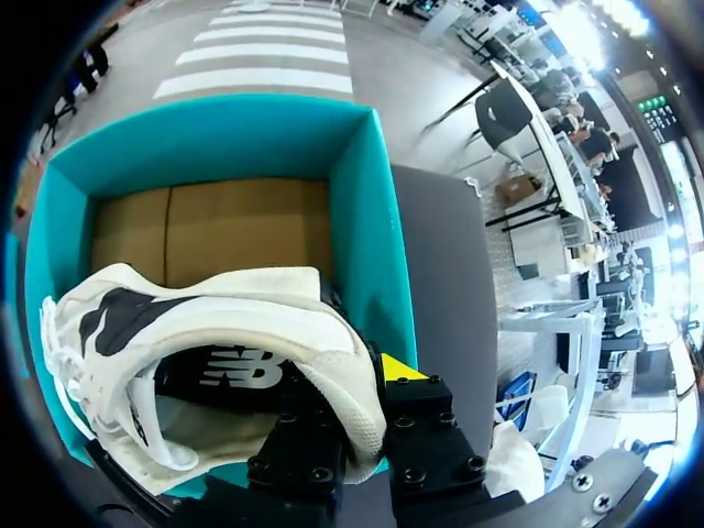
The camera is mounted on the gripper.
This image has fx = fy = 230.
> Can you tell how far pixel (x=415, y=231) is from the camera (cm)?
34.6 cm
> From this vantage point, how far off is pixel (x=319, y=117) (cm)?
16.5 cm
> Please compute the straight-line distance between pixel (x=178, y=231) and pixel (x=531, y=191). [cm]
217.8 cm
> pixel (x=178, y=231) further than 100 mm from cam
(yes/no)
yes
